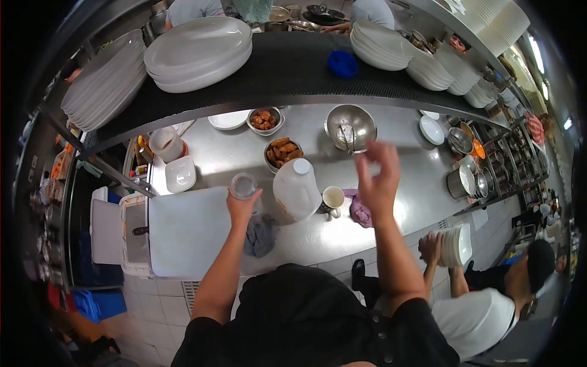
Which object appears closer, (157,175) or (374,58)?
(374,58)

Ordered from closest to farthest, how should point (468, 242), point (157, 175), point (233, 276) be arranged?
point (233, 276), point (468, 242), point (157, 175)

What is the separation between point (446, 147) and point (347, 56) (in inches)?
49.30

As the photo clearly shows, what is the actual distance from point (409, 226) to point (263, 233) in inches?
27.08

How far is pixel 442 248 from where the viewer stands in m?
0.548

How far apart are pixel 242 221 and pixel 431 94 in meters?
0.678

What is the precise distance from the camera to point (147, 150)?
0.665 meters

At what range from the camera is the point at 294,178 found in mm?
500

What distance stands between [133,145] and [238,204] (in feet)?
3.742

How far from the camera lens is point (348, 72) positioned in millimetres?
336

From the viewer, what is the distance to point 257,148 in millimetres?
811

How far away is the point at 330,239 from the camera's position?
0.728 m

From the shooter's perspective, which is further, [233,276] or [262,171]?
[262,171]

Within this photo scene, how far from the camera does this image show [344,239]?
74.1cm

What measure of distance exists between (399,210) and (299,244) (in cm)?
51.4

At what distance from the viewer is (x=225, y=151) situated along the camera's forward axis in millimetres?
790

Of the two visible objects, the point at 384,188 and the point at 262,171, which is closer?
the point at 384,188

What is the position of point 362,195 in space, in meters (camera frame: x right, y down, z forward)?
(0.106, 0.018, 0.313)

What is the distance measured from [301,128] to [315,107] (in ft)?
0.609

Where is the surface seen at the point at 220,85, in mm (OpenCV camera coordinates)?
(-147, -184, 286)

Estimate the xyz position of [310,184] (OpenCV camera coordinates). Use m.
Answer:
(0.026, -0.004, 0.518)

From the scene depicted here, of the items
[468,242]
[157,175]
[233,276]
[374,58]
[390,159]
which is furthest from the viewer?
[157,175]

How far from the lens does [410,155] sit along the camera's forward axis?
3.206 ft
